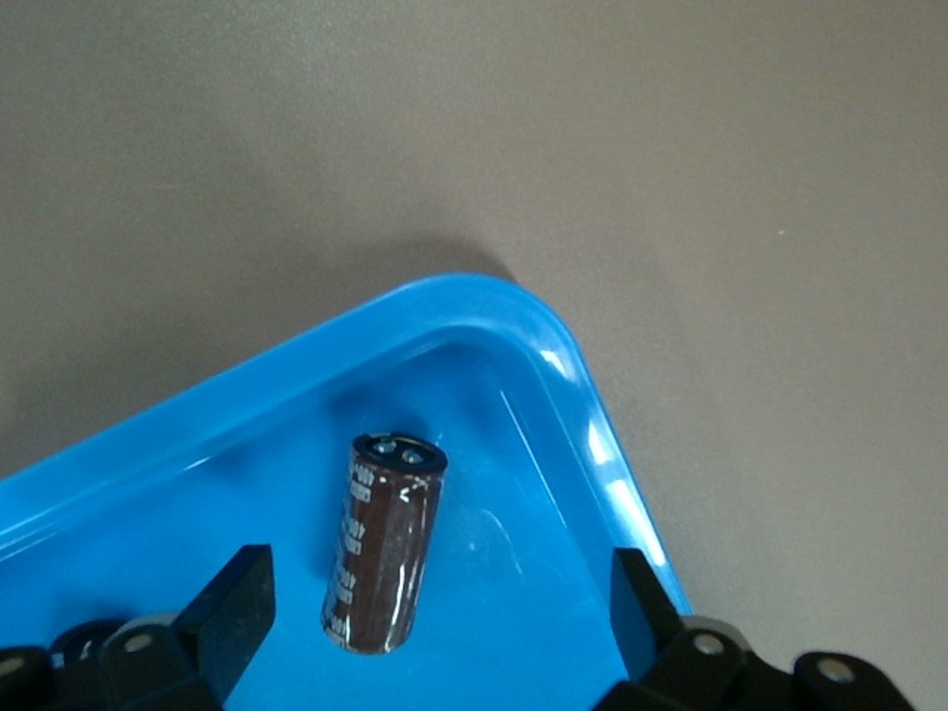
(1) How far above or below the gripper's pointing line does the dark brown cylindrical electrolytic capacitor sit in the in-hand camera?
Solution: up 1.3 cm
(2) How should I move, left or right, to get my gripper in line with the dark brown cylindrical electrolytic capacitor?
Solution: left
